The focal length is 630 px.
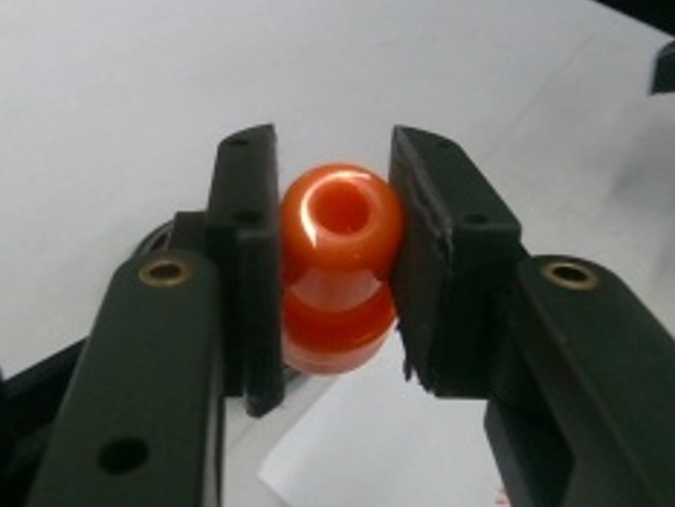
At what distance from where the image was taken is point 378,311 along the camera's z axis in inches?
4.29

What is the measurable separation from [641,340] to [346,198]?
51 mm

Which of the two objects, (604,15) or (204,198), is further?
(604,15)

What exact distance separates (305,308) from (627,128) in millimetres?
313

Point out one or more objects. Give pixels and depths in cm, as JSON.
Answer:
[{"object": "orange stamp", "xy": [340, 265], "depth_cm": 10.0}]

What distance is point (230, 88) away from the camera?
29.2cm

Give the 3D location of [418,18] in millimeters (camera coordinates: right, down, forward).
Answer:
(49, -144, 387)

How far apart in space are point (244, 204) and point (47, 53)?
0.238m

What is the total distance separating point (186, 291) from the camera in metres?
0.072

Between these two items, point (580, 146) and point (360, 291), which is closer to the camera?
point (360, 291)

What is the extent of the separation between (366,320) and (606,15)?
439 mm

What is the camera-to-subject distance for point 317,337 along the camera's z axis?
0.108m

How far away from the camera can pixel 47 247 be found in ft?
0.680

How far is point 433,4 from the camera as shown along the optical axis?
1.326ft

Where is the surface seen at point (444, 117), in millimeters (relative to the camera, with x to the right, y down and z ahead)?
(54, -69, 322)

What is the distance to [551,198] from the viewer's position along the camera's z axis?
0.300 meters

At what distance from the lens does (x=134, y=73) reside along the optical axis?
28.0cm
